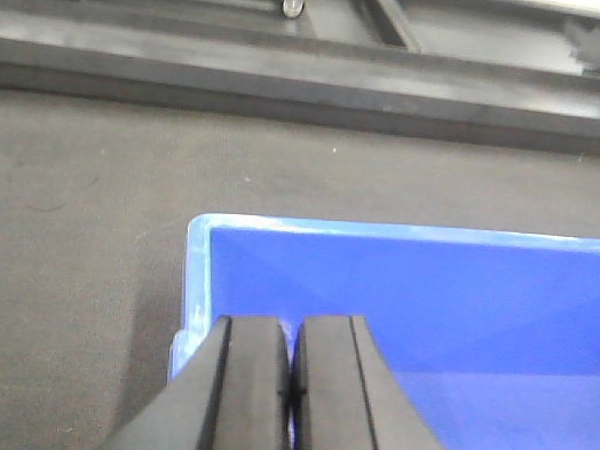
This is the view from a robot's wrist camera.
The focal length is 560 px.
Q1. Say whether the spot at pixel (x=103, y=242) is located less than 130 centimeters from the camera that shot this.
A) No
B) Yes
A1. B

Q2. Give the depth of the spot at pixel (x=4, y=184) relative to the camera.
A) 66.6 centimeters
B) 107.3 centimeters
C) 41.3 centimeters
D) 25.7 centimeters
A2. A

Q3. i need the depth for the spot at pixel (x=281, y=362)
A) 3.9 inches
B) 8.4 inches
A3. A

